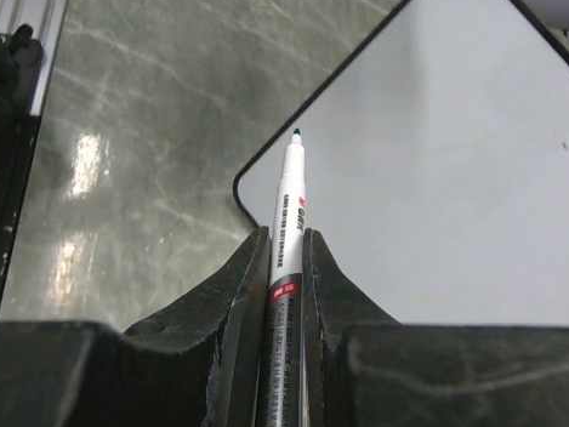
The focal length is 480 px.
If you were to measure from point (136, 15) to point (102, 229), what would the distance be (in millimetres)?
248

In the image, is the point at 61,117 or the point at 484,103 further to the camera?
the point at 61,117

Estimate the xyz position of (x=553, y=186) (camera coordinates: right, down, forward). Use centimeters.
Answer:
(19.7, -2.0, 33.9)

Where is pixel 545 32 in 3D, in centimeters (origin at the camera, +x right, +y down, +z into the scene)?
(17.3, -12.0, 30.0)

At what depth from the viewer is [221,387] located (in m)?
0.071

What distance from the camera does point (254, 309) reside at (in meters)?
0.107

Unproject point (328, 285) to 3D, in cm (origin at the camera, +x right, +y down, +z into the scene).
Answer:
(0.9, 1.5, 10.1)

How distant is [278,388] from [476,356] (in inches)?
3.35

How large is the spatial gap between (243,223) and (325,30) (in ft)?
0.880

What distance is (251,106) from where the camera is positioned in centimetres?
53.2

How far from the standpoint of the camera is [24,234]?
17.75 inches

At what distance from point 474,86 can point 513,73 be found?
0.089 ft

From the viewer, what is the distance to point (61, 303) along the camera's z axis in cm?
44.3

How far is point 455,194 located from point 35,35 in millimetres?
452

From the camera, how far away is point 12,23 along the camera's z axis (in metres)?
0.498

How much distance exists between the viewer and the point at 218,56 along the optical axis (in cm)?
53.9

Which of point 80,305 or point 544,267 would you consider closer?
point 544,267

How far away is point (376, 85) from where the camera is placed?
0.369 metres

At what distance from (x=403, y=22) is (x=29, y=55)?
0.376 m

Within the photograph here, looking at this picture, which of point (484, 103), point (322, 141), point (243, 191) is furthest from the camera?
point (243, 191)

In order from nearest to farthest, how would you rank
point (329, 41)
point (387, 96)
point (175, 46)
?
point (387, 96) < point (175, 46) < point (329, 41)

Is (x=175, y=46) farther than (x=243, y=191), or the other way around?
(x=175, y=46)

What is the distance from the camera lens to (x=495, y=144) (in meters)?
0.343
